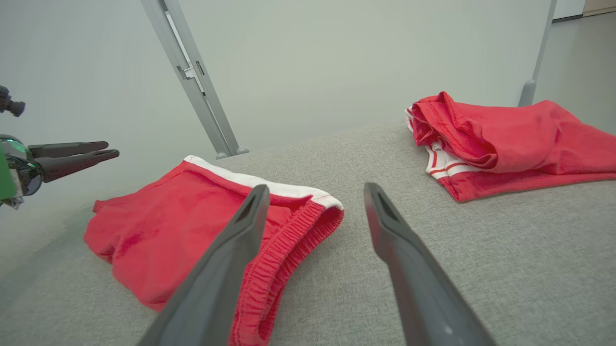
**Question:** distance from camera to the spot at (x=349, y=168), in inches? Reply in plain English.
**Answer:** The depth is 11.8 inches.

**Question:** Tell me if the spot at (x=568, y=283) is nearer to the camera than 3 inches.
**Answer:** No

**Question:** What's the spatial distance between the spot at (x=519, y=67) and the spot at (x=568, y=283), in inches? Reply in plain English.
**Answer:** Around 31.8 inches, point to point.

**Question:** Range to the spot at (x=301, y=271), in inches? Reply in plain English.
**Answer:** 7.6 inches or so.

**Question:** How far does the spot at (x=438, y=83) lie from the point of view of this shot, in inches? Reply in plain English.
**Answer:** Around 27.1 inches.

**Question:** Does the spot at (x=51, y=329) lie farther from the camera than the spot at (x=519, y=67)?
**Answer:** No

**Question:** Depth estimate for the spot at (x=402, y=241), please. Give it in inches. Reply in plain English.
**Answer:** Roughly 3.0 inches from the viewpoint.

